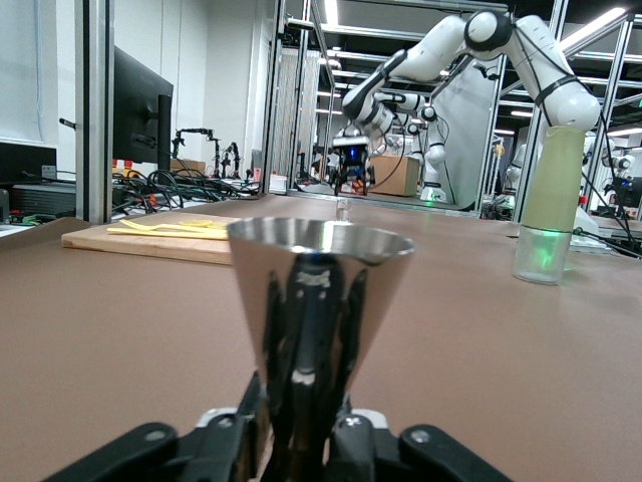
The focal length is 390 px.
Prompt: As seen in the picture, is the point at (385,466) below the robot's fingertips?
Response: Yes.

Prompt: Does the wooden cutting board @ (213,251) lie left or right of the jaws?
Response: I'm going with left.

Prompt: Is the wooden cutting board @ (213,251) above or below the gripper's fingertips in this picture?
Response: The wooden cutting board @ (213,251) appears above the gripper's fingertips in the picture.

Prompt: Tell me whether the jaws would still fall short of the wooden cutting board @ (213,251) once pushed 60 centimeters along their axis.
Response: no

